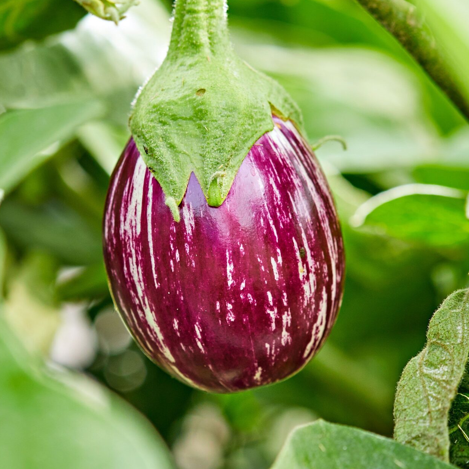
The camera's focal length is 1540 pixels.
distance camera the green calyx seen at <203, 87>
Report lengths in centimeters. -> ~41.1 centimetres
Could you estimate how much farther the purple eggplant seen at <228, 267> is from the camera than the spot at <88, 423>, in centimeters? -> ~11.6 centimetres
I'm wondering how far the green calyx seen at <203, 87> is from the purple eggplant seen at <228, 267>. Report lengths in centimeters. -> ~4.9 centimetres
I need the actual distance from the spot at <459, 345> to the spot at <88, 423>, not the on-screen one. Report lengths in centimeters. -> ~16.1 centimetres
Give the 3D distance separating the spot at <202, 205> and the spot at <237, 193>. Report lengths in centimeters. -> ~1.0 centimetres
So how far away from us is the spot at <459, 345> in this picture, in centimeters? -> ~41.9 centimetres
